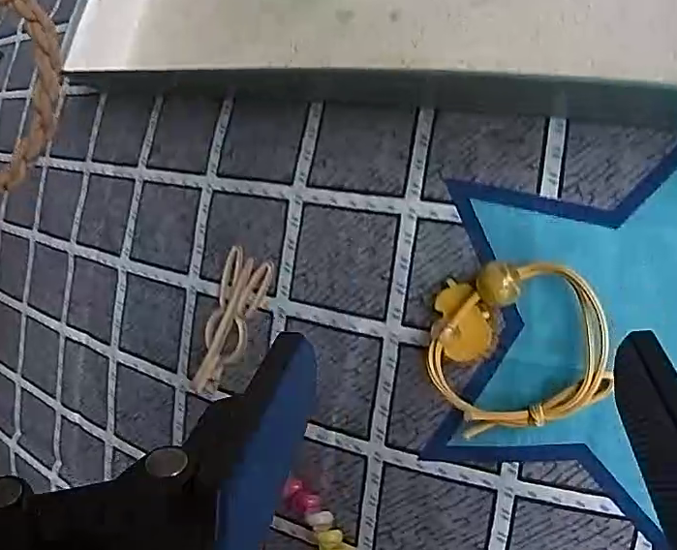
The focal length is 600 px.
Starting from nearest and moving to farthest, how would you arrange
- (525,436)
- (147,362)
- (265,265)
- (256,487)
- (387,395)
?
(256,487), (525,436), (387,395), (265,265), (147,362)

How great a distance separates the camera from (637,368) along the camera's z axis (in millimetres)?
93

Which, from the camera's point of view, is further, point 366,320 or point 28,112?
point 28,112

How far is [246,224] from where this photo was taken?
217 mm

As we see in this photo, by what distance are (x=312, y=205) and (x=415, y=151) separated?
0.134 feet

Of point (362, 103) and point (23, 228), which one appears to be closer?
point (362, 103)

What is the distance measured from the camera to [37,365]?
28.3cm

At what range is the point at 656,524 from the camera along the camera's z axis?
0.141 m

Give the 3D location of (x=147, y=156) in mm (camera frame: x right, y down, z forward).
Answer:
(-85, -49, 248)

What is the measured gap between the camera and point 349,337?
0.632 feet

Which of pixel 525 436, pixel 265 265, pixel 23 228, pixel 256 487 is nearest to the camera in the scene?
pixel 256 487

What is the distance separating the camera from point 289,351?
4.36 inches

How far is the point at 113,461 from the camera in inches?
9.76

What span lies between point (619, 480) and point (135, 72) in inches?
8.40

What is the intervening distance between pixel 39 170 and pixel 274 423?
10.40 inches

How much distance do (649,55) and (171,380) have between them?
0.207 m

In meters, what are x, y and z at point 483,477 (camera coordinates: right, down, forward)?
(0.041, 0.062, 0.168)

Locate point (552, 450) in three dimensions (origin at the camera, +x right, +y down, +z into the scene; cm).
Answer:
(5.9, 5.2, 15.8)

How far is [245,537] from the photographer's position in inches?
3.14

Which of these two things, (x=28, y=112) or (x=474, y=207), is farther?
(x=28, y=112)

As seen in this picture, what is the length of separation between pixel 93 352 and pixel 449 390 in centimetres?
16.9

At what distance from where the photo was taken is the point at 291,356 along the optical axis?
10.9 centimetres

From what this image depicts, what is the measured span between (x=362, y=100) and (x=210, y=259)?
84 millimetres
